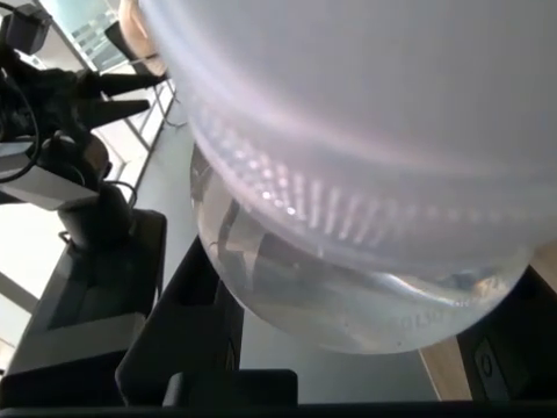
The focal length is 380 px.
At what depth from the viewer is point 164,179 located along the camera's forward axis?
2985 mm

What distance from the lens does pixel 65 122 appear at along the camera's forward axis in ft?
1.458

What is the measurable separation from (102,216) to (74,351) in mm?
168

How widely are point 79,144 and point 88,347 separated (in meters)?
0.236

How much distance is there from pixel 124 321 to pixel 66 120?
0.774 feet

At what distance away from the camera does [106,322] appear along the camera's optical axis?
17.71 inches

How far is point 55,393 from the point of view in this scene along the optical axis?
16.44 inches

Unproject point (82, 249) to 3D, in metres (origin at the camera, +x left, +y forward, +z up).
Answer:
(0.261, 0.529, -0.054)

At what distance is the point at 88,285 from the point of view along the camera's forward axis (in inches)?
19.75

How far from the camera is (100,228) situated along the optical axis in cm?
51.6

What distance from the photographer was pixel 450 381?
1.166ft

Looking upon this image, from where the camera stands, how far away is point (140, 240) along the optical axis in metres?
0.541

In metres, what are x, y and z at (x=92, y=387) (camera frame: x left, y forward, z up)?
(0.196, 0.414, -0.189)

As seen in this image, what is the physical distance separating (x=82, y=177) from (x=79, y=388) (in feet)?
0.786

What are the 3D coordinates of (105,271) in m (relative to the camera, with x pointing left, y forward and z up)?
(0.224, 0.509, -0.081)

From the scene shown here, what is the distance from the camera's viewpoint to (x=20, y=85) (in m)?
0.416
